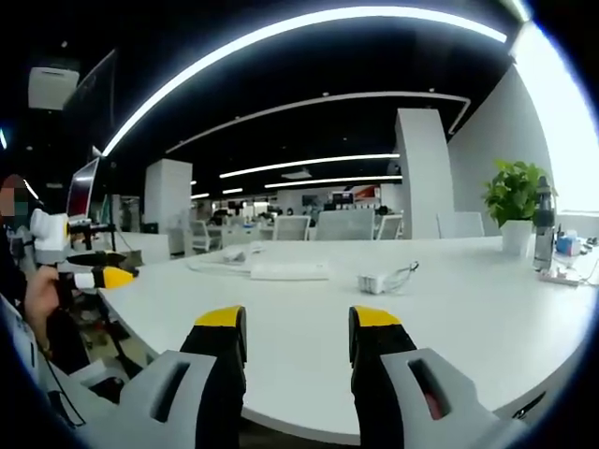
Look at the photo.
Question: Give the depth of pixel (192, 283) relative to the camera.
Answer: The depth is 0.43 m.

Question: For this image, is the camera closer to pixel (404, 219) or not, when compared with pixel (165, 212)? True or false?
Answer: true

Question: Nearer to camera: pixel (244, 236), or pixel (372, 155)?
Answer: Pixel (244, 236) is nearer the lens.

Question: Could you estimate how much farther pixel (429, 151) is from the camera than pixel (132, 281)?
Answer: Looks like 1.83 m.

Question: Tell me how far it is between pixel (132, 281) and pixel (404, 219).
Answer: About 3.24 m, straight-line.

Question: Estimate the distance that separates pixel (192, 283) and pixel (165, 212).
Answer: ~4.54 m

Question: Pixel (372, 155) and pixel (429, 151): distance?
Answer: About 2.08 m.

